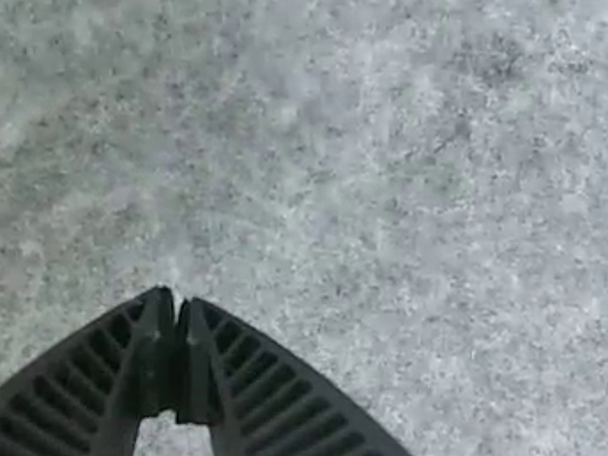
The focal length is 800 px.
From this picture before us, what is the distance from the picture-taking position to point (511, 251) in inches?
7.79

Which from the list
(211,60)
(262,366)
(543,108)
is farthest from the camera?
(543,108)

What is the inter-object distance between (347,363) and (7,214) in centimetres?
8.3

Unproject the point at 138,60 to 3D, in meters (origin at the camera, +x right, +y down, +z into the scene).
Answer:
(-0.036, -0.037, 0.174)

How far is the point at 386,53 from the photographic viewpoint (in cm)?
18.8

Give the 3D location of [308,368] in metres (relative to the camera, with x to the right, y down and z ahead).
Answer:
(0.000, 0.019, 0.111)

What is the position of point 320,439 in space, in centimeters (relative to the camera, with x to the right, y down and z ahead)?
(0.2, 2.6, 10.1)

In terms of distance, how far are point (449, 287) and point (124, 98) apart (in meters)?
0.087

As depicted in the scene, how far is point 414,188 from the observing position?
0.191 metres

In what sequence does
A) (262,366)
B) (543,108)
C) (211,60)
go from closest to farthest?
1. (262,366)
2. (211,60)
3. (543,108)

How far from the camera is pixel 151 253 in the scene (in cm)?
17.6

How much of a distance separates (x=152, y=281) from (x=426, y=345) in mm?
66

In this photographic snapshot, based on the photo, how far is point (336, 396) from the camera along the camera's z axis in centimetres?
10.5

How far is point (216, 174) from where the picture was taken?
179 millimetres

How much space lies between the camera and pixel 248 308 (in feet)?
0.597

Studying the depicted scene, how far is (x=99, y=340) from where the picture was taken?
0.383ft

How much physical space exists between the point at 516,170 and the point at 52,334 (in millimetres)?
114

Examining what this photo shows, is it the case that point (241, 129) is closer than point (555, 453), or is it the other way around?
point (241, 129)

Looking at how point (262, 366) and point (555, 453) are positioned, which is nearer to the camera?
point (262, 366)

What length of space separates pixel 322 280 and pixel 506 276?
0.147 feet

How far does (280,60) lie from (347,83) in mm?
17

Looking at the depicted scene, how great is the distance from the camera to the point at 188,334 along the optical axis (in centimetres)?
12.2
